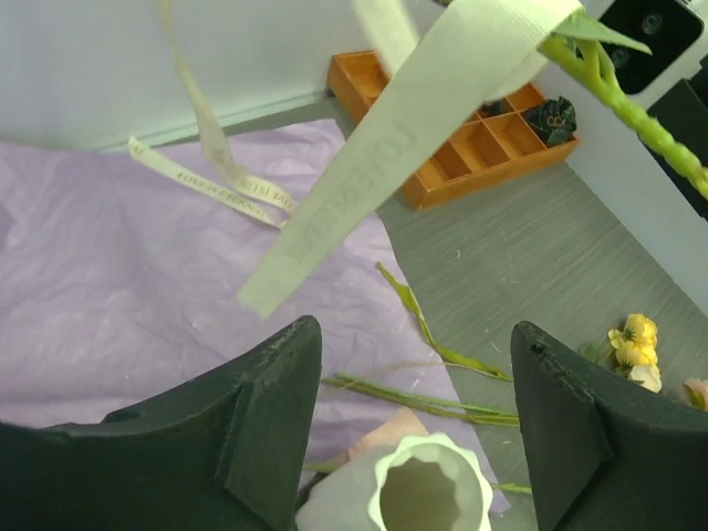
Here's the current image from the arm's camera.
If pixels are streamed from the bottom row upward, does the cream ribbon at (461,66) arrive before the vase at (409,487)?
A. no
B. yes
A
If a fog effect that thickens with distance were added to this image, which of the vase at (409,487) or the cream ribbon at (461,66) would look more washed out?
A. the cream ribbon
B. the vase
B
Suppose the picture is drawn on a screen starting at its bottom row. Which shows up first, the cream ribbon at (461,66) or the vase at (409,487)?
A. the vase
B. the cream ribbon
A
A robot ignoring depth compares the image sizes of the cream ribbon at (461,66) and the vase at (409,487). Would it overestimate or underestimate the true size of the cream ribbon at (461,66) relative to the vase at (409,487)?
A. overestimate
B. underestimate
A
